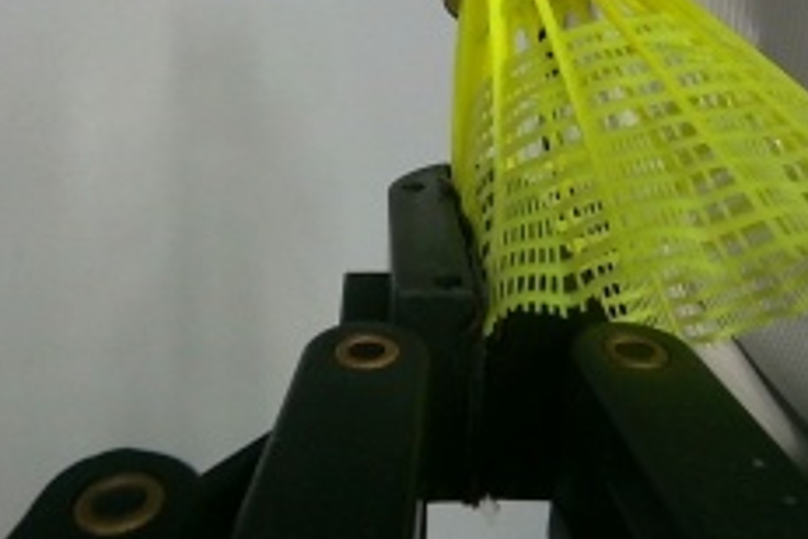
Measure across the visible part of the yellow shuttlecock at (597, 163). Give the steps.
Actual size ≈ 4.0 cm
Edge pixels: (488, 279), (726, 28)
Size in pixels = √((726 − 488)² + (279 − 28)²) = 346 px
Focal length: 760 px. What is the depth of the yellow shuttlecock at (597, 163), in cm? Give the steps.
Depth = focal length × actual size ÷ size in pixels = 760 × 4.0 ÷ 346 = 8.8 cm
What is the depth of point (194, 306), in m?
0.249
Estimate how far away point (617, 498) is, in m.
0.064
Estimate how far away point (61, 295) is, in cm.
24.3
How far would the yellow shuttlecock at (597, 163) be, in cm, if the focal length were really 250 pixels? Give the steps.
Depth = focal length × actual size ÷ size in pixels = 250 × 4.0 ÷ 346 = 2.9 cm
